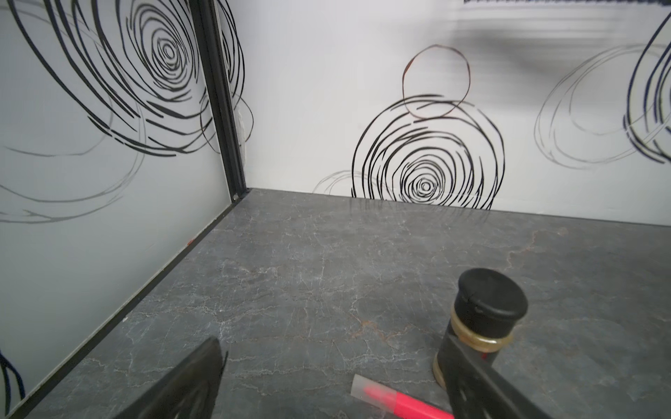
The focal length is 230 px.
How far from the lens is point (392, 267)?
32.8cm

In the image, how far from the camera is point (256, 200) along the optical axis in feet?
1.580

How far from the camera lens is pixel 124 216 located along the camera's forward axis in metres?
0.313

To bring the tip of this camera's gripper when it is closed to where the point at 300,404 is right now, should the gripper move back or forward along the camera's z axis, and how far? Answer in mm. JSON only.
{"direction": "forward", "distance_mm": 98}

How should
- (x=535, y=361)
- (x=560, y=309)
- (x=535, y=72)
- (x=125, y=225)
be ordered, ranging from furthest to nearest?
(x=535, y=72) → (x=125, y=225) → (x=560, y=309) → (x=535, y=361)

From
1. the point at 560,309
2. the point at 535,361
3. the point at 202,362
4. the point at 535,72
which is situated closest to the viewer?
the point at 202,362

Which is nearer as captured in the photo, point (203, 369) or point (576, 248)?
point (203, 369)

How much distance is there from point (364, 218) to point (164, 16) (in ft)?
1.422

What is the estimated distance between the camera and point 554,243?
384 millimetres

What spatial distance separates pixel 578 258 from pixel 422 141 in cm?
30.6

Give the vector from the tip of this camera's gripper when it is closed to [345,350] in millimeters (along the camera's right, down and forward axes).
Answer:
(12, 76, 137)

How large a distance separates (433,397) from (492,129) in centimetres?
45.5

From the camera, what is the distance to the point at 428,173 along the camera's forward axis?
20.03 inches

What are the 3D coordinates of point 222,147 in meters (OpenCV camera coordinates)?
(-0.243, -0.133, 0.510)

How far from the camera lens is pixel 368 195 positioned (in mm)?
546

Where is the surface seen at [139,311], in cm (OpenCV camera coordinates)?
(-21.7, 10.3, 26.1)

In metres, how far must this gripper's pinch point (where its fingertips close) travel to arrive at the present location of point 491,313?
0.114

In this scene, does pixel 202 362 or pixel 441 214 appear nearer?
pixel 202 362

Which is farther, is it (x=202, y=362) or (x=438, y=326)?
(x=438, y=326)

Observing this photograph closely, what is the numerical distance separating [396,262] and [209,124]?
0.432m

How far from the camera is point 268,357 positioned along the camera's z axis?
0.733ft

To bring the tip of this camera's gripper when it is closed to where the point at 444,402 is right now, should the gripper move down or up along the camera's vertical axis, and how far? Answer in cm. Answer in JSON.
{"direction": "down", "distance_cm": 9.8}

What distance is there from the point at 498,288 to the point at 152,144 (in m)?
0.450

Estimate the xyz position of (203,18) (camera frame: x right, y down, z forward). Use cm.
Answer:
(-22.7, -31.8, 40.7)

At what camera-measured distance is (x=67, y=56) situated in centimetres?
24.6

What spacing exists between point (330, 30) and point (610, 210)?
652mm

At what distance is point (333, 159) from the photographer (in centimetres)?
52.8
